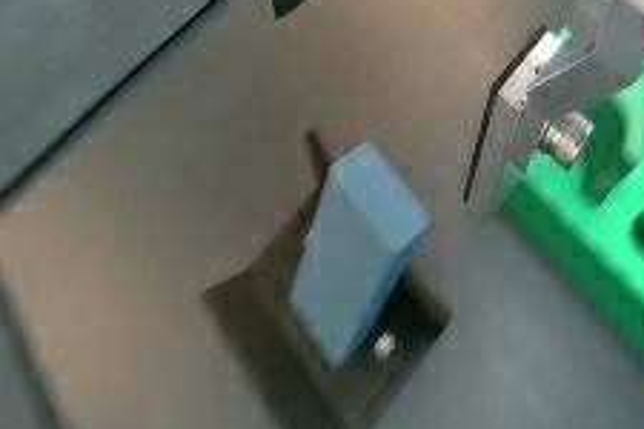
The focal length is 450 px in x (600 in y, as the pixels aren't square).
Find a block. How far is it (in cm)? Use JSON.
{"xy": [367, 224], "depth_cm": 22.4}
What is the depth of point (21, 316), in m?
0.327
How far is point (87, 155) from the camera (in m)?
0.363
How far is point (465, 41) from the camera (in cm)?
37.9
